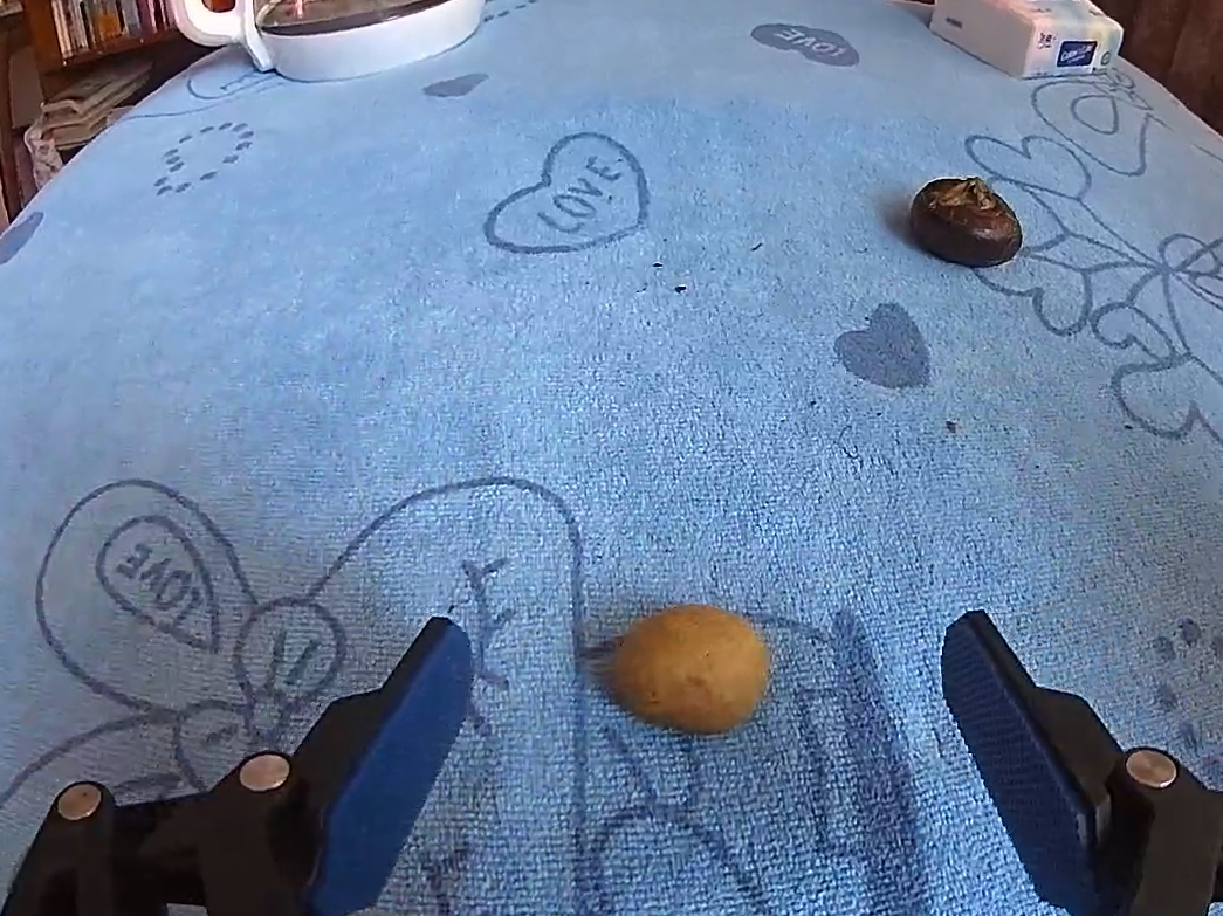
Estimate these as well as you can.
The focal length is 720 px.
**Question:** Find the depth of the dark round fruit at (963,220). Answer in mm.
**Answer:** 239 millimetres.

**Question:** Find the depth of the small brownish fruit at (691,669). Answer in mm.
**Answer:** 122 millimetres.

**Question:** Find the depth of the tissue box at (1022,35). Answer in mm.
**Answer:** 392 millimetres.

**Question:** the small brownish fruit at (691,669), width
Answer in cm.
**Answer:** 2.8 centimetres.

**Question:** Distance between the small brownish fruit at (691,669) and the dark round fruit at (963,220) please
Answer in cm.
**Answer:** 19.0 centimetres.

